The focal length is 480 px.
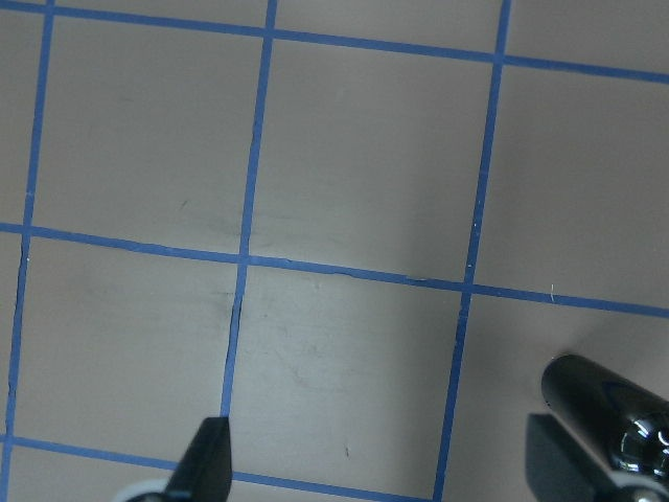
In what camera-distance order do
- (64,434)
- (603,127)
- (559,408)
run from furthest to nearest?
(64,434) > (603,127) > (559,408)

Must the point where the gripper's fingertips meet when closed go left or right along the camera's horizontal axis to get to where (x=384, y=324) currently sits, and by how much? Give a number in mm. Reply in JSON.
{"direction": "right", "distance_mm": 36}

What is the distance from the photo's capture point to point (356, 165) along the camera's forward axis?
511 mm

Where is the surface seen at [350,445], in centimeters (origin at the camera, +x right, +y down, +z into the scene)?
(1.3, 21.2, 52.5)

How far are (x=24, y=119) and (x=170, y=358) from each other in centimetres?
30.5

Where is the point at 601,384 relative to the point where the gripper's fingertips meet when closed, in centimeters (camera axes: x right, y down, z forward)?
(21.9, 6.0, 26.5)

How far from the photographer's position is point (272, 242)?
518 millimetres

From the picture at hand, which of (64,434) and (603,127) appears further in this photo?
(64,434)

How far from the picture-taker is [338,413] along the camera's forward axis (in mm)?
524

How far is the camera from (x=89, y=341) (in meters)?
0.53

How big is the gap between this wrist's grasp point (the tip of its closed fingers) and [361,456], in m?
0.40

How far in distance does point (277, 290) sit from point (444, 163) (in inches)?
8.75

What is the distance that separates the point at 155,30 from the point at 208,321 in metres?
0.32

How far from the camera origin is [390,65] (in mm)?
504

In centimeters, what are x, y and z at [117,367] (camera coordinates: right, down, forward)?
(-24.4, 13.0, 53.3)

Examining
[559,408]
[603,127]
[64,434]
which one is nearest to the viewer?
[559,408]

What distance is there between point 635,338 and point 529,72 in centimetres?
29.9

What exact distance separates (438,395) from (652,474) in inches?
8.33

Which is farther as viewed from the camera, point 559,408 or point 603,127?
point 603,127

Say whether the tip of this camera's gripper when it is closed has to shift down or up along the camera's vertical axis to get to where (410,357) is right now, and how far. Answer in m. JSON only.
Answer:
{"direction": "down", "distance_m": 0.056}

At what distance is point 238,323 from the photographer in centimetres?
52.4

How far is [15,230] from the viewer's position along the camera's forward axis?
0.53 metres

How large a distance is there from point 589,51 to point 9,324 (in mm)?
687

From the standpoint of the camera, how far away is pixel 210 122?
516 mm

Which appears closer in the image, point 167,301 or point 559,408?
point 559,408

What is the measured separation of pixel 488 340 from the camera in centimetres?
51.3

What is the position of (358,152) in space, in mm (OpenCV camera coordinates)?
(20, -103, 510)
